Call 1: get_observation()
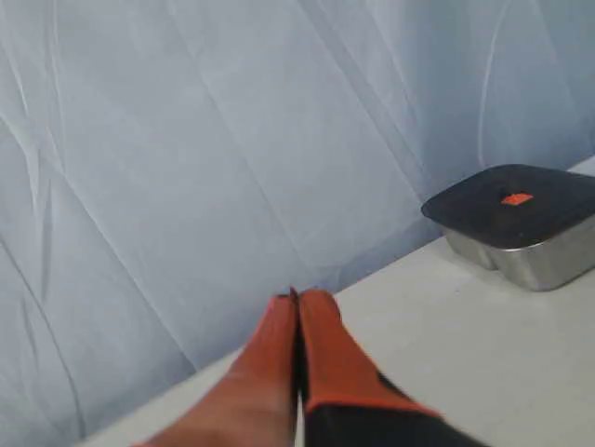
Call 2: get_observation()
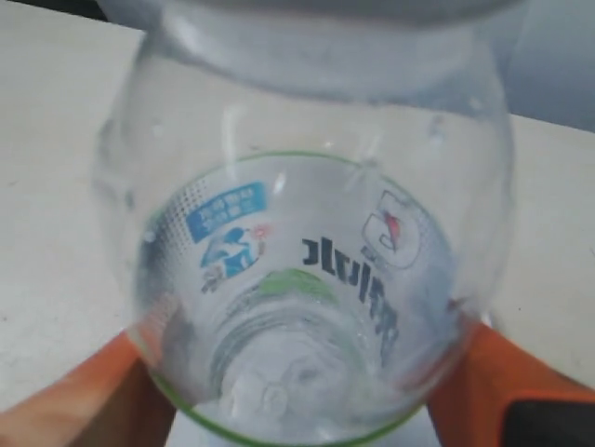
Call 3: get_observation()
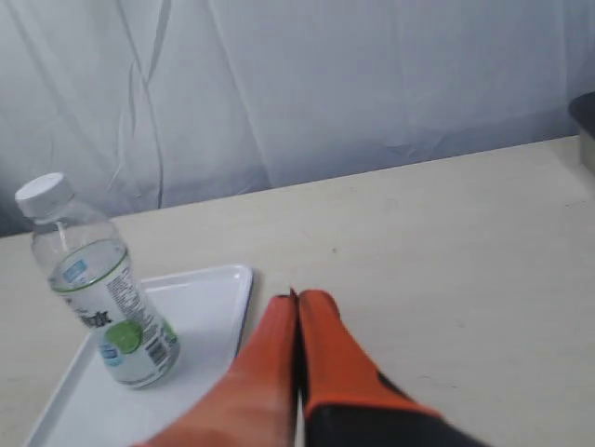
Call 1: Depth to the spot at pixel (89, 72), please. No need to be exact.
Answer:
approx. 651 mm
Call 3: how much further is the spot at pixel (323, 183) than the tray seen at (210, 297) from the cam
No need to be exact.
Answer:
approx. 163 mm
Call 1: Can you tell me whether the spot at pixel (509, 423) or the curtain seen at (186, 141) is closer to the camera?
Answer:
the spot at pixel (509, 423)
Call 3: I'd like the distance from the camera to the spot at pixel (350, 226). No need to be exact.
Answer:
approx. 613 mm
